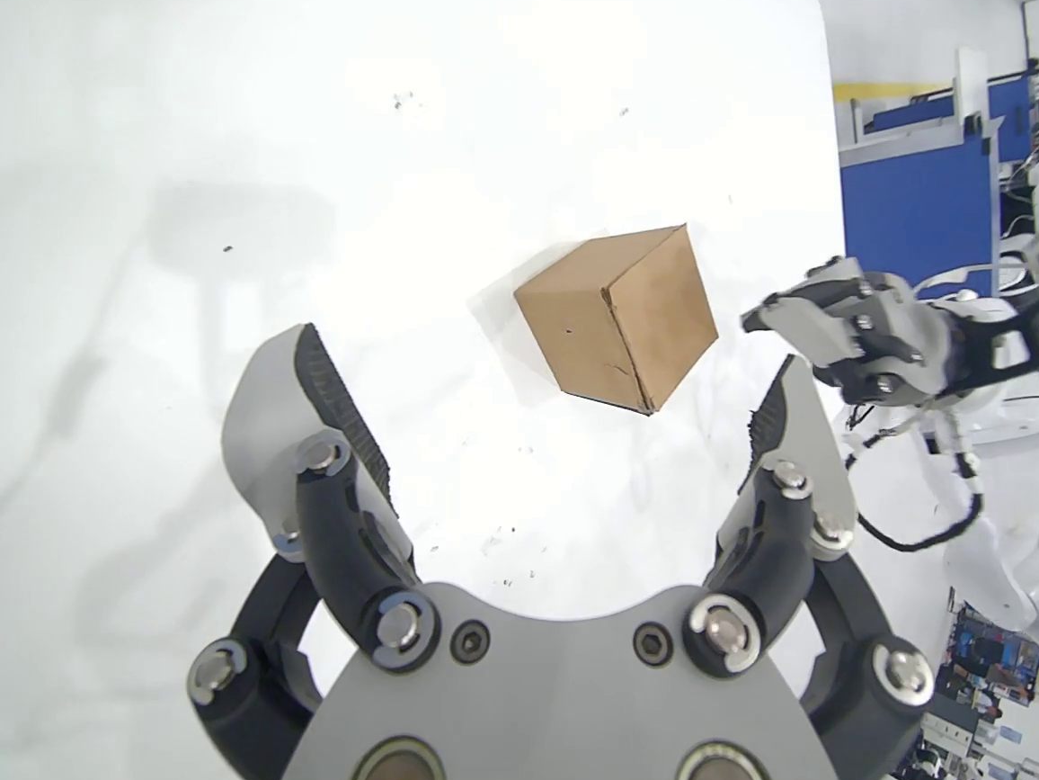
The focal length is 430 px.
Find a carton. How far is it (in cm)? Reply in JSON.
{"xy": [618, 324], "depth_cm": 22.3}
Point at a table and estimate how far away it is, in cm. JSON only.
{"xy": [268, 82], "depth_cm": 18.6}
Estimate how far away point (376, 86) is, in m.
0.216
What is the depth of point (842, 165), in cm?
105.5
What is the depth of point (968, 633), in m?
4.876
